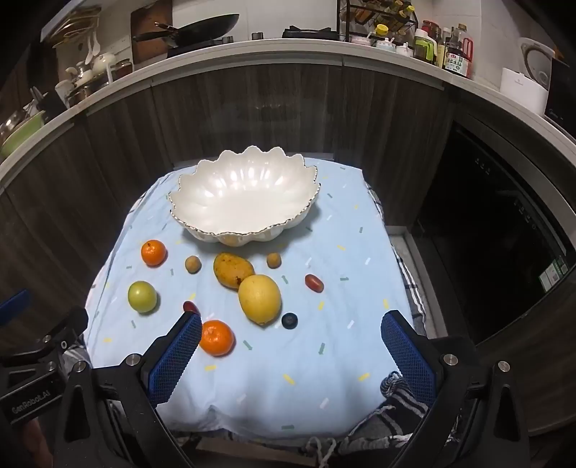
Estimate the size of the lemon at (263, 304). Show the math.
Physical size ≈ 6.1 cm
Endpoints: (249, 276), (271, 320)
Size in the image = √((271 - 249)² + (320 - 276)²) = 49 px
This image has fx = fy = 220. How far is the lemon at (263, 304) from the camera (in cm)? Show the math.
Depth = focal length · physical size / size in the image = 220 · 6.1 / 49 = 27.4 cm
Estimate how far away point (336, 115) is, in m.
0.584
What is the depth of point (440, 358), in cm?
6.3
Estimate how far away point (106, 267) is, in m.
0.324
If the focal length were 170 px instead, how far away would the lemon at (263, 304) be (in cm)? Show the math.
Depth = focal length · physical size / size in the image = 170 · 6.1 / 49 = 21.2 cm
